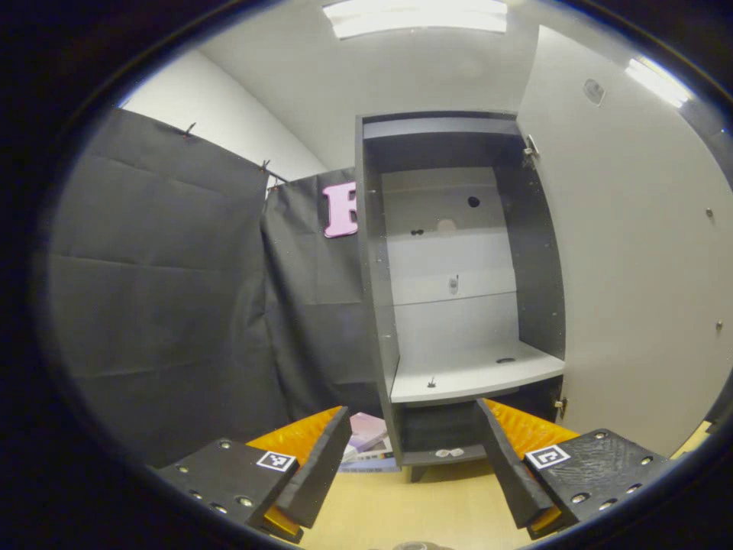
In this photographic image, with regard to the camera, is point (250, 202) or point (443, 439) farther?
point (250, 202)

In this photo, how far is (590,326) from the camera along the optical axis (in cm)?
24.5

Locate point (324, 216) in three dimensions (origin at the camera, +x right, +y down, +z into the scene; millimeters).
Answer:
(-213, -322, 1155)

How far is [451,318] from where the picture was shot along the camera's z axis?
0.616m

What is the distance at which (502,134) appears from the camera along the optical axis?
1.308 feet

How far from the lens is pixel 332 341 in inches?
39.05

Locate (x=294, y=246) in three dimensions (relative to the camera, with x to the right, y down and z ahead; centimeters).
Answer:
(-34.5, -15.2, 111.6)

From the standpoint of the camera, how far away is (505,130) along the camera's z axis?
390 mm

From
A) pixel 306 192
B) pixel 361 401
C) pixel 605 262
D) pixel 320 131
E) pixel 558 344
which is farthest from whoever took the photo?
pixel 320 131

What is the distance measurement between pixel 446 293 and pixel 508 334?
0.229m

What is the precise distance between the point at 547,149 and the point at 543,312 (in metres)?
0.388

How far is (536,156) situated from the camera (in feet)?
1.117

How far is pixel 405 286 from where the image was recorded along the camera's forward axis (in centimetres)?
65.0

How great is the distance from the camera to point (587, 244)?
250 millimetres

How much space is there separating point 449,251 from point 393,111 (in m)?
0.440

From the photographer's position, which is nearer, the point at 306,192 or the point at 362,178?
the point at 362,178

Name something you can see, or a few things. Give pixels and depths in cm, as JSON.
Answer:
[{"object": "dark cabinet", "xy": [450, 267], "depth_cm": 62.9}]

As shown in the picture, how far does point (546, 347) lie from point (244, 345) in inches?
41.51
